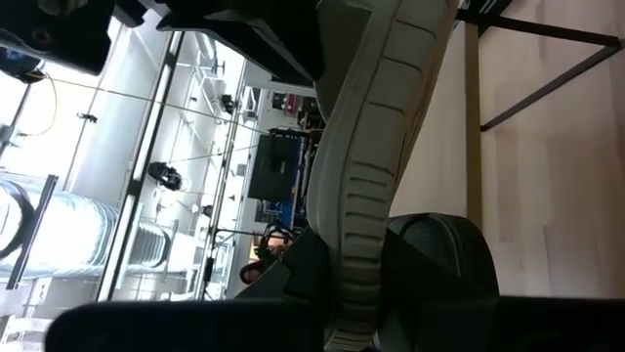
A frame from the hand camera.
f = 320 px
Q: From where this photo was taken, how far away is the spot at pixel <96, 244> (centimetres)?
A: 263 cm.
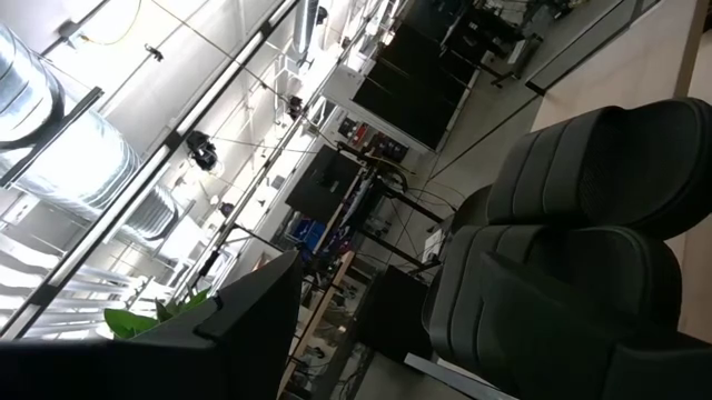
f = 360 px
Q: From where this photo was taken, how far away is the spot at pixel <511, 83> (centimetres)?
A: 392 cm.
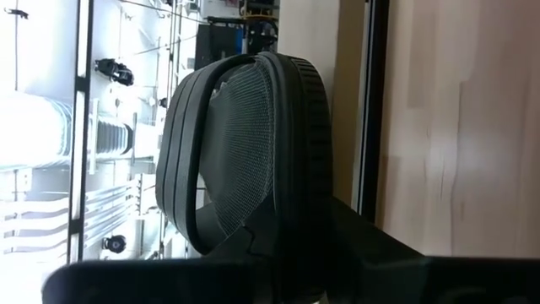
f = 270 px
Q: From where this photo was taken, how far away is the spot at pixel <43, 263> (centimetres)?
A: 246 cm.
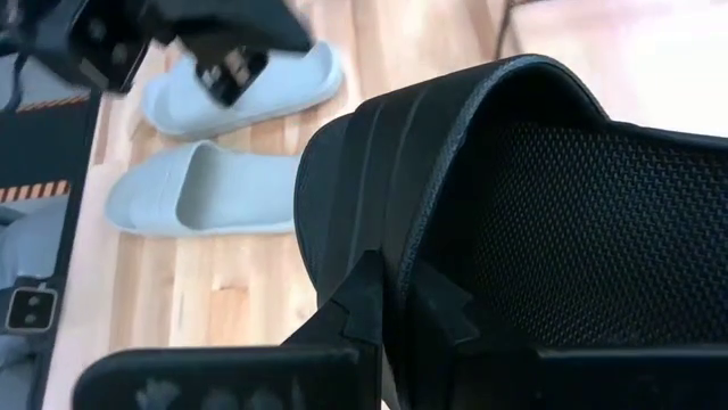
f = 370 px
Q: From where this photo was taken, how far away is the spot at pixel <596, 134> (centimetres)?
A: 12 cm.
